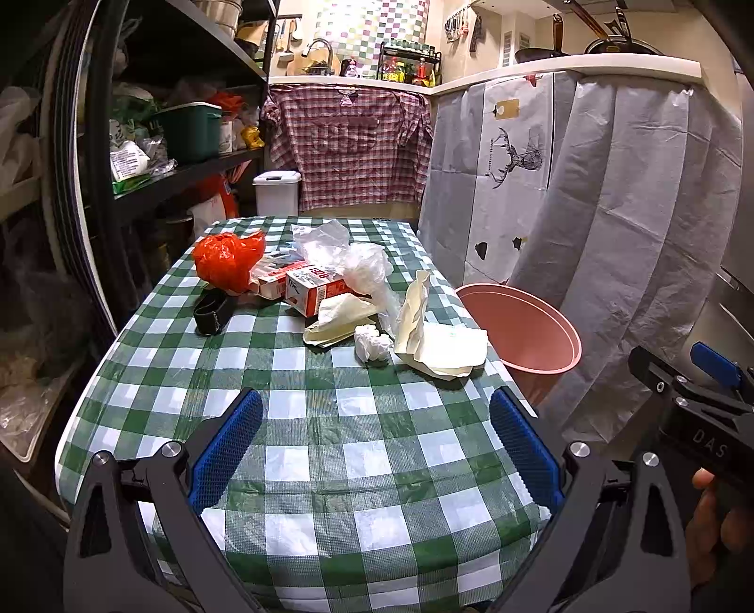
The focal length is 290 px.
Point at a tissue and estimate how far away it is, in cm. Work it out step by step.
Pixel: (372, 345)
Opposite edges: (355, 344), (391, 340)
Size in pixels = √((391 - 355)² + (344 - 340)²) = 36 px
Physical size ≈ 3.6 cm
Depth = focal length · physical size / size in pixels = 290 · 3.6 / 36 = 29.0 cm
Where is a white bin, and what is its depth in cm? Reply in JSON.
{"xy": [276, 188], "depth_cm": 108.6}
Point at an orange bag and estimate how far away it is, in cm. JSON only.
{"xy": [224, 258], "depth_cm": 30.3}
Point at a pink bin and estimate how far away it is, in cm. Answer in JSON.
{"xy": [535, 341], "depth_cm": 52.1}
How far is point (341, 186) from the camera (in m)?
1.33
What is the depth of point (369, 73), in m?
1.50
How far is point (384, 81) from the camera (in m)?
1.09
